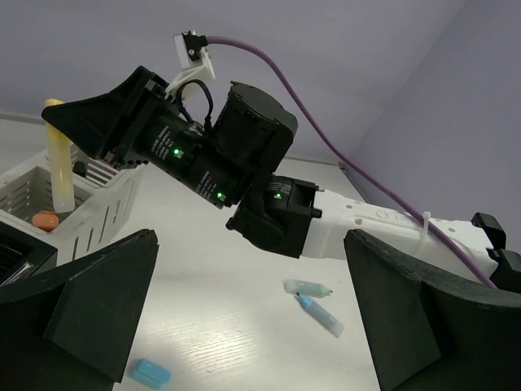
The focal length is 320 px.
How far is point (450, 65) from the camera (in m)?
0.848
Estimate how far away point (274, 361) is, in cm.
47.7
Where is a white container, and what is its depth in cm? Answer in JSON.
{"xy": [103, 195], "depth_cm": 39.3}
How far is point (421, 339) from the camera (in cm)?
8.0
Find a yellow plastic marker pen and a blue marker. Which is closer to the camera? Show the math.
Yellow plastic marker pen: at (59, 144), depth ≈ 32.0 cm
Blue marker: at (312, 307), depth ≈ 57.1 cm
Depths: 32.0 < 57.1
Closer: yellow plastic marker pen
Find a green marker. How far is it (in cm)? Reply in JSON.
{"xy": [294, 287], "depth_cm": 59.5}
